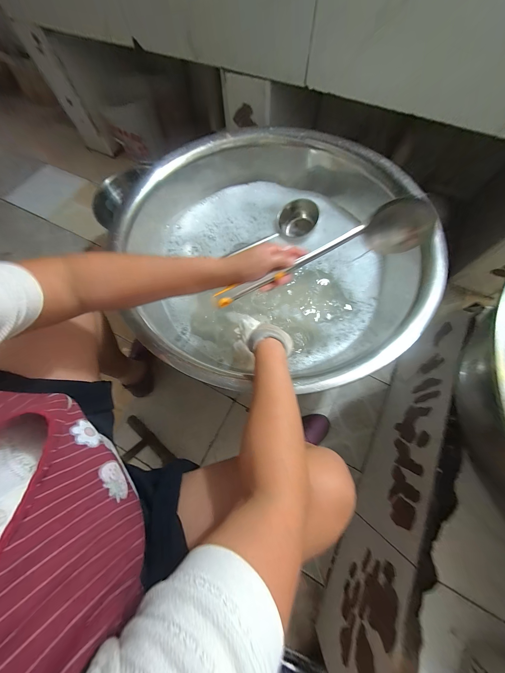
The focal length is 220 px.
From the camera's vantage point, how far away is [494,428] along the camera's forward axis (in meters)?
0.413

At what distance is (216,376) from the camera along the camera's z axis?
1.330ft

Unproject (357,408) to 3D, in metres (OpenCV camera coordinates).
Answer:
(0.349, 0.240, 0.746)

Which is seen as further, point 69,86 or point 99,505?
point 69,86

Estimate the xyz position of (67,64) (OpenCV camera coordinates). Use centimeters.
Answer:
(-66.0, -97.4, 80.4)

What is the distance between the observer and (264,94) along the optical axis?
692 millimetres

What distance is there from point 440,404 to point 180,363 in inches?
22.63

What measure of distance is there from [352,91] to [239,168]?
0.355m

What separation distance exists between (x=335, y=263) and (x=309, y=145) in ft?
1.125

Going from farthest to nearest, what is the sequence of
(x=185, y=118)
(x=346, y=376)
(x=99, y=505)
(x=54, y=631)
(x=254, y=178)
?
(x=185, y=118) > (x=254, y=178) > (x=346, y=376) > (x=99, y=505) > (x=54, y=631)

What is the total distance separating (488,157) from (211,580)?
54.20 inches

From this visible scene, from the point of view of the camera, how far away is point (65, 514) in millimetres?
181

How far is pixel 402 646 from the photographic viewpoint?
0.348 metres

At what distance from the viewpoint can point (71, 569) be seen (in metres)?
0.159

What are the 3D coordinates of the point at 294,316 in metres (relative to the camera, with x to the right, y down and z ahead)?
(0.109, -0.052, 0.588)

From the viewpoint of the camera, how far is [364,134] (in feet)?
2.814

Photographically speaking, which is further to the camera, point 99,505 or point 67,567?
point 99,505

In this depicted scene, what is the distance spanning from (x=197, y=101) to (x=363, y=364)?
1.383m

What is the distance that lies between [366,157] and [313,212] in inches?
7.05

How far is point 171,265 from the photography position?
0.333 m

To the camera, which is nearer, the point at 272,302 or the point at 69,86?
the point at 272,302

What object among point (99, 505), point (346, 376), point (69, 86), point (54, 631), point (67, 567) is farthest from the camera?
point (69, 86)

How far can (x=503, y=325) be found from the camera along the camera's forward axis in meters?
0.333
